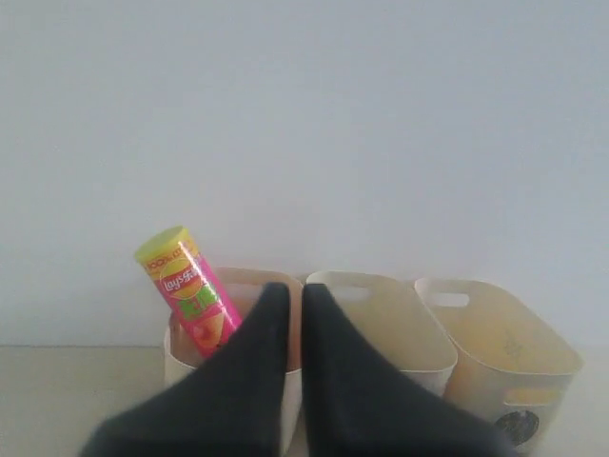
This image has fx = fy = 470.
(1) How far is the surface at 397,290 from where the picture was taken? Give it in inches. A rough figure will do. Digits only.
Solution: 30
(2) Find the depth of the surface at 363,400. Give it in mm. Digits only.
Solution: 62
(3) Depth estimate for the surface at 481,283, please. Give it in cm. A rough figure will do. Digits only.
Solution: 81
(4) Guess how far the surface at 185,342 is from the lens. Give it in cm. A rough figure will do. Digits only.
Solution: 60
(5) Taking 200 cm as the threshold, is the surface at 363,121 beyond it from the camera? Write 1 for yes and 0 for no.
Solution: 0
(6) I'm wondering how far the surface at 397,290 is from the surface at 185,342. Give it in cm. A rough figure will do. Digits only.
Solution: 34
